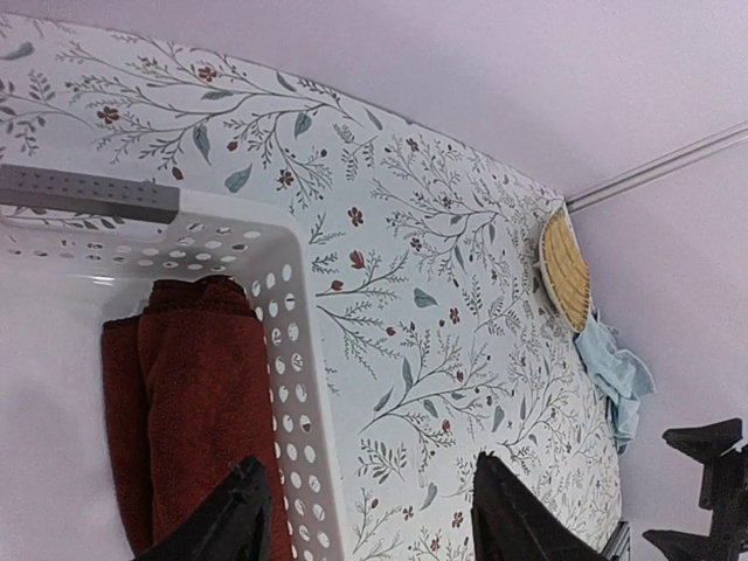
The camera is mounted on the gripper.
From the wrist camera, does the dark rust-red towel at (201, 336) show up left or right of the gripper?
left
Which way should I jog the tool to line it up with the white basket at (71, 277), left or right?
left
depth of the dark rust-red towel at (201, 336)
Use centimetres. Say it as you would aloud.
sixteen centimetres
